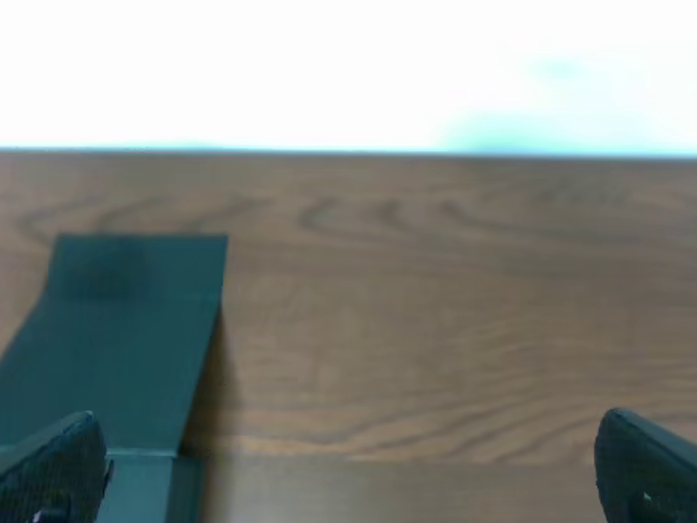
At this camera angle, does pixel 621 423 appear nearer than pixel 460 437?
Yes

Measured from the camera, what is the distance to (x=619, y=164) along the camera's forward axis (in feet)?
2.05

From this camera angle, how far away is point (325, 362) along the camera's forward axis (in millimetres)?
525

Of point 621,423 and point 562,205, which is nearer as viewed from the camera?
point 621,423

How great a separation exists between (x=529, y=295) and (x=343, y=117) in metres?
0.29

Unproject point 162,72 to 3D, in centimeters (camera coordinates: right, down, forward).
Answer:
(-20.0, -20.4, 54.3)

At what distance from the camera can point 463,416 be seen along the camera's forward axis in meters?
0.50

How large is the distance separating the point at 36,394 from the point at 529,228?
536 millimetres

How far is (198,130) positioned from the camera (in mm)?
616

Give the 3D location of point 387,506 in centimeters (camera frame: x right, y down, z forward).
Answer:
(3.7, 22.9, 47.0)

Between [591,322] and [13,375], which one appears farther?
[591,322]

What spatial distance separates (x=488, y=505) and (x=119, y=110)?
0.58 metres

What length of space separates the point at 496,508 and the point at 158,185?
51.1cm

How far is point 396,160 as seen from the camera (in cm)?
62.8

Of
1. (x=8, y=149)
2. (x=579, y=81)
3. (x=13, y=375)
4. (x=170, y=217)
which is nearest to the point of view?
(x=13, y=375)

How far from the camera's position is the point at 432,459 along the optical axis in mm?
486

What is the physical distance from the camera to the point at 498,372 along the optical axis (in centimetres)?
52.1

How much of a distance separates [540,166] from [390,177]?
0.609ft

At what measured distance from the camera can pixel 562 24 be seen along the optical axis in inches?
18.96

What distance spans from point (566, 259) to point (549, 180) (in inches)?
4.17

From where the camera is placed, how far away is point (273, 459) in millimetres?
487

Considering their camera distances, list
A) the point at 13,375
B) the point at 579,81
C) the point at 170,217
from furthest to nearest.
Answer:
the point at 170,217 → the point at 579,81 → the point at 13,375

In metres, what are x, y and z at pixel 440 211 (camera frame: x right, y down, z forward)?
(0.108, -0.059, 0.598)
